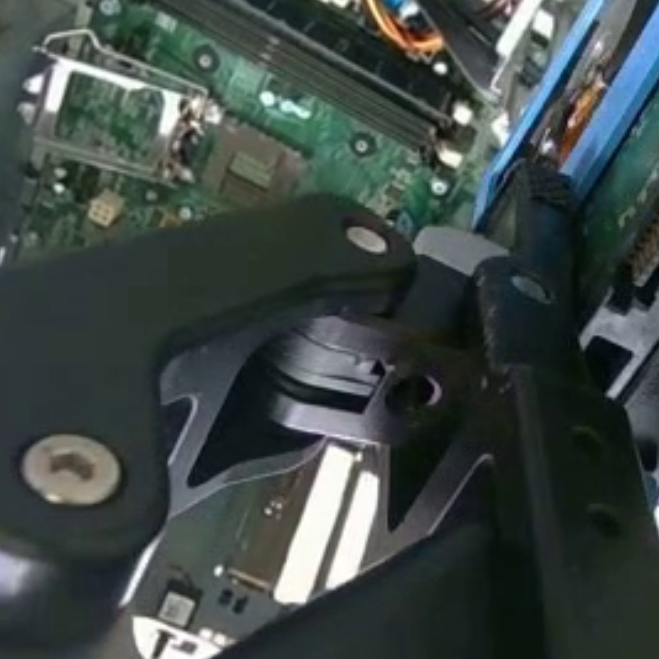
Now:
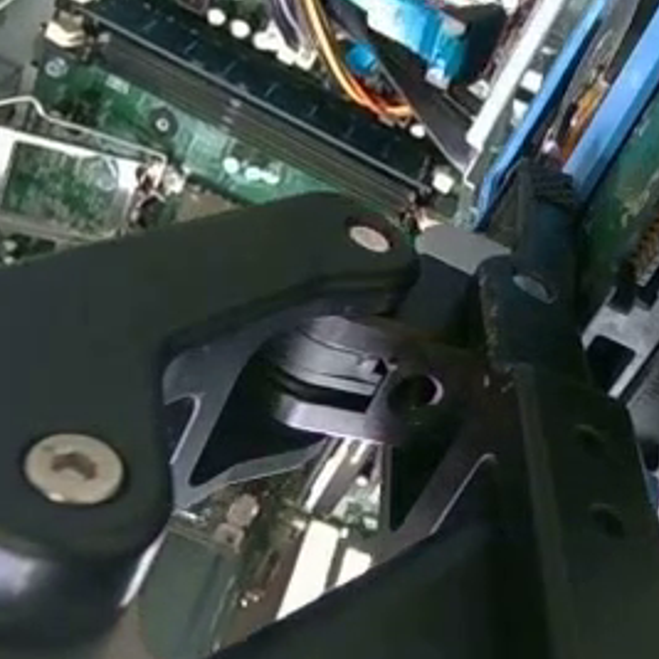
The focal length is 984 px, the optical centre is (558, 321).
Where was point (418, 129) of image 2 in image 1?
[441, 65]
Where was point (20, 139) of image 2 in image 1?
[76, 69]
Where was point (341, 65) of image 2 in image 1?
[376, 1]
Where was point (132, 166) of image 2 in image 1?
[175, 99]
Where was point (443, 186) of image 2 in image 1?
[462, 118]
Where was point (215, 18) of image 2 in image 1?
out of view
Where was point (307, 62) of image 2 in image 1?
[342, 1]
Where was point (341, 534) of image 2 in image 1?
[356, 458]
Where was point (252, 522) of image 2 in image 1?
hidden
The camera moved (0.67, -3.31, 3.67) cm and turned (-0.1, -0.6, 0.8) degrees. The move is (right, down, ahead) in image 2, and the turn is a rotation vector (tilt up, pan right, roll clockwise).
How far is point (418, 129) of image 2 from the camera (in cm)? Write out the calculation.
Match in image 1: (441, 65)
Lens distortion: small
With the camera's turn undone = (441, 65) rotated by (0.1, 0.6, -0.8) degrees = (448, 65)
Disparity in y = 65 - 129 = -64 px
Pixels from centre = 65 - 321 = -256 px
Depth = (focal length × move down - pixels from centre × move ahead) / disparity = (984 × (-3.31) - (-256) × 3.67) / (-64) = (-3257.04 - (-939.52)) / (-64) = -2317.52 / (-64) = 36.2 cm
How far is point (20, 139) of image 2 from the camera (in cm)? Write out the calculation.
Match in image 1: (76, 69)
Lens distortion: small
With the camera's turn undone = (76, 69) rotated by (0.1, 0.6, -0.8) degrees = (85, 75)
Disparity in x = 85 - 20 = 65 px
Pixels from centre = 85 - 558 = -473 px
Depth = (focal length × move right - pixels from centre × move ahead) / disparity = (984 × 0.67 - (-473) × 3.67) / 65 = (659.28 - (-1735.91)) / 65 = 2395.19 / 65 = 36.8 cm
